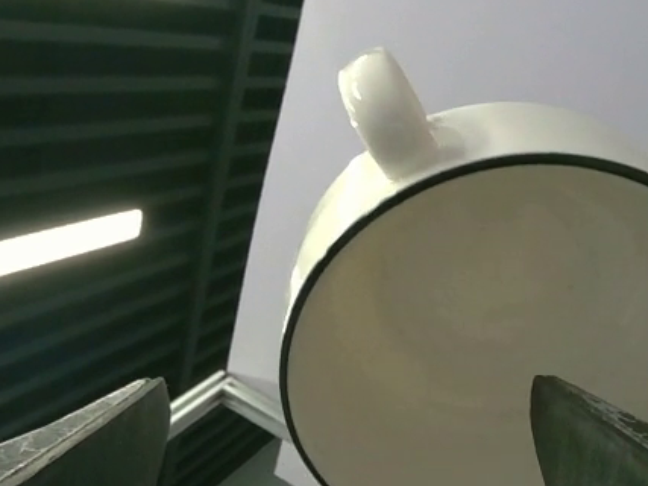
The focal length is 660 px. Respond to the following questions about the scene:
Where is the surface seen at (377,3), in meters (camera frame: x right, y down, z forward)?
(0.063, -0.283, 0.765)

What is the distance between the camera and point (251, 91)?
222.4 cm

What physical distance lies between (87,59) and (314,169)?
1.15 metres

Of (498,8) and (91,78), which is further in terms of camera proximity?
(91,78)

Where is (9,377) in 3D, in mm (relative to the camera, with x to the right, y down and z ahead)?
(-911, 388, 1964)

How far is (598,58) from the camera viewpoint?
0.67 m

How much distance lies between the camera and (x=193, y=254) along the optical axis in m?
2.36

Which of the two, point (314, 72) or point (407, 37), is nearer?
point (407, 37)

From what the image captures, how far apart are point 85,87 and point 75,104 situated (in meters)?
0.06

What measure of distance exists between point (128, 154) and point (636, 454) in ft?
6.63

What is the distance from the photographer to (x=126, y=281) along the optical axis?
85.67 inches

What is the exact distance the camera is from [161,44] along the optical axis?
1881mm

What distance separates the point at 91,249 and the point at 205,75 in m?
0.64

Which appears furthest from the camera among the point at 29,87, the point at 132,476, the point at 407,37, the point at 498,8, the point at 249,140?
the point at 249,140

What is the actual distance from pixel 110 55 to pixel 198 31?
0.30m

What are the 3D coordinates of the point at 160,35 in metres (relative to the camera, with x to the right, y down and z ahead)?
(-0.465, -0.589, 1.866)

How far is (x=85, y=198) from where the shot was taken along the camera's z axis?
1952 millimetres

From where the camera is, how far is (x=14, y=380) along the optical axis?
1.97m

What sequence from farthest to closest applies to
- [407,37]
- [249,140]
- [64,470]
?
[249,140], [407,37], [64,470]

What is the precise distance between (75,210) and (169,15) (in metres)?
0.62

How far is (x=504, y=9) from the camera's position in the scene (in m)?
0.70

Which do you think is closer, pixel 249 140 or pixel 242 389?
pixel 242 389

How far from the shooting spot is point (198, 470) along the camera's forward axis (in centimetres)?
286.0
